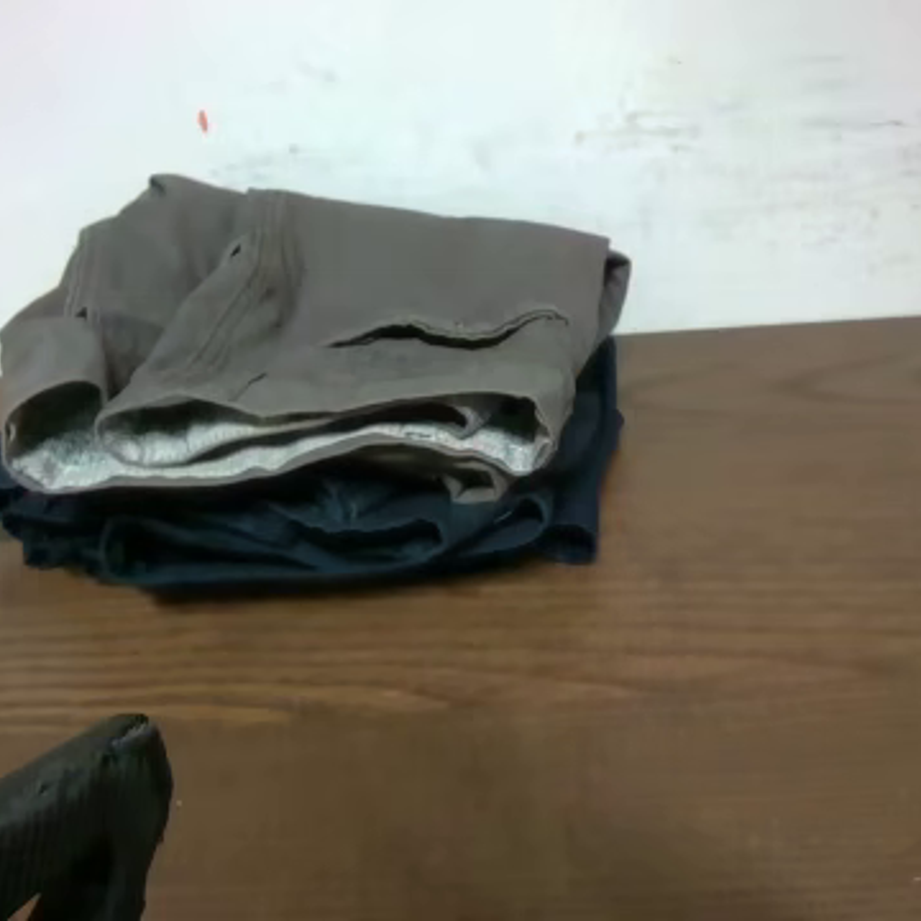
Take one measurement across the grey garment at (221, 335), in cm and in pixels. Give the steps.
Actual span ≈ 27.4 cm
Opposite edges: (1, 335), (607, 335)
Span in pixels = 607 − 1 = 606 px
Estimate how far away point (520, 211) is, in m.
0.567
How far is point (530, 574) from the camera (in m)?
0.390
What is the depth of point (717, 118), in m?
0.543
